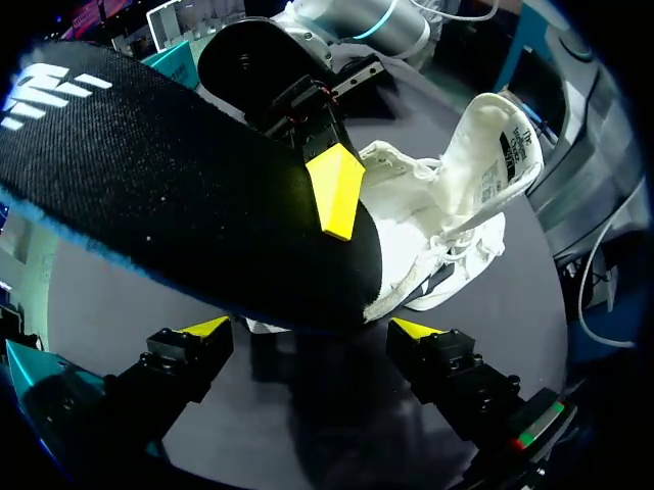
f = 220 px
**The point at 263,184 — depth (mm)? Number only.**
69

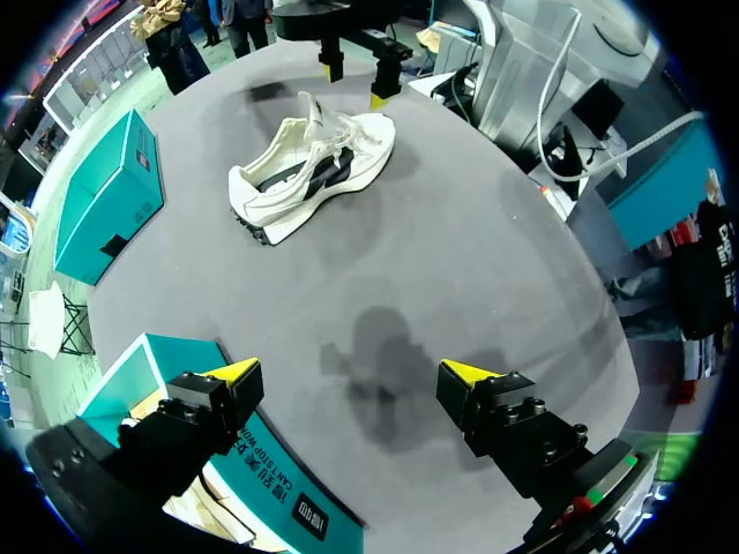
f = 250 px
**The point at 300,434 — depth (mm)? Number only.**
267

